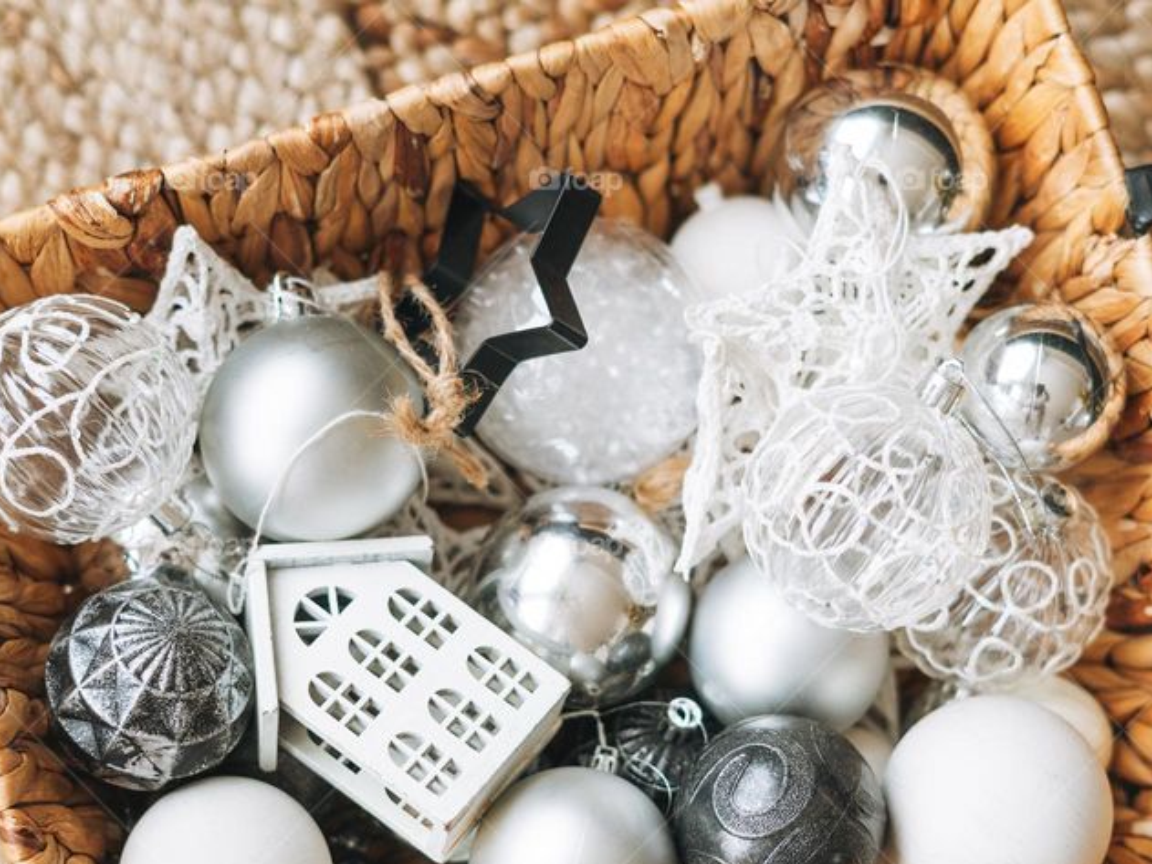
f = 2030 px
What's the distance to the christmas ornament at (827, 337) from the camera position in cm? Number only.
72.6
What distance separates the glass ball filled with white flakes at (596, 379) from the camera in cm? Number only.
74.2
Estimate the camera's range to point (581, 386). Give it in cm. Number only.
74.1
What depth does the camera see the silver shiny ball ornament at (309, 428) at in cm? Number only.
67.9
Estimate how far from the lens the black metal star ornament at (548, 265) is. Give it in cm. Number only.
68.8
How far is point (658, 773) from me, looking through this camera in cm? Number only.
72.5
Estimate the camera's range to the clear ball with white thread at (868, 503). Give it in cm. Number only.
66.8
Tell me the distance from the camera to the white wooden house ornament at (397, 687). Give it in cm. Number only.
69.1
